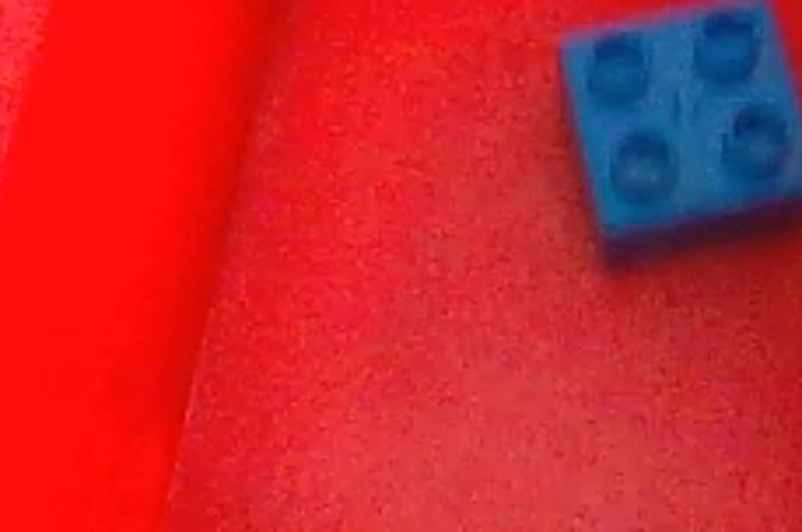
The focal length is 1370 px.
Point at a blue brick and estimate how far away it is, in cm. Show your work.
Position in the image: (688, 113)
Endpoints: (664, 11), (716, 229)
Apparent span = √((716 - 664)² + (229 - 11)²) = 224 px
True span ≈ 3.3 cm
Depth = focal length × true span / apparent span = 1370 × 3.3 / 224 = 20.2 cm
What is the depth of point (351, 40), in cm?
23.4
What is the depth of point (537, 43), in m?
0.228
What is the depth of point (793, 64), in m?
0.217
